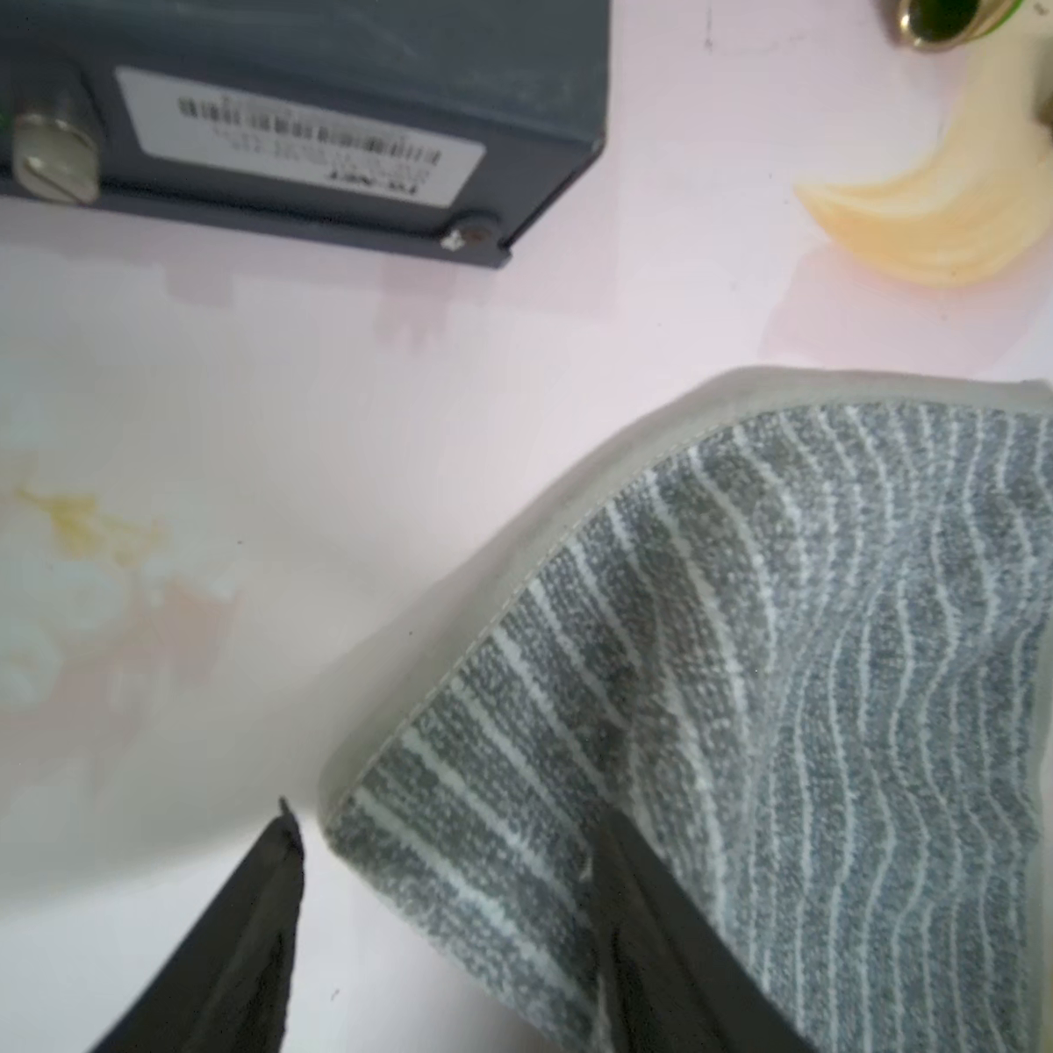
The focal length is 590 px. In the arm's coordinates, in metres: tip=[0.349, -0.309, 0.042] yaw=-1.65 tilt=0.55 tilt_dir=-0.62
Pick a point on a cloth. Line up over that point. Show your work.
Cloth: pixel (761, 648)
Where the gripper would land: (415, 781)
Gap right in the image ≈ 0.076 m
Gap up in the image ≈ 0.022 m
Image right, in the arm's axes = (cos(yaw), sin(yaw)) = (cos(-1.65), sin(-1.65)) = (-0.079, -0.997)
Image up, in the arm's axes = (-sin(yaw), cos(yaw)) = (0.997, -0.079)
Move = gap right × image right + gap up × image up = 0.076 × (-0.079, -0.997) + 0.022 × (0.997, -0.079) = (0.016, -0.078) m
Goal = tip + move = (0.349, -0.309) + (0.016, -0.078) = (0.365, -0.387) m
Distance to move = √(0.016² + (-0.078)²) = 0.080 m
Lined up before moving (within 0.02 m)? 0.080 ≥ 0.02, so no
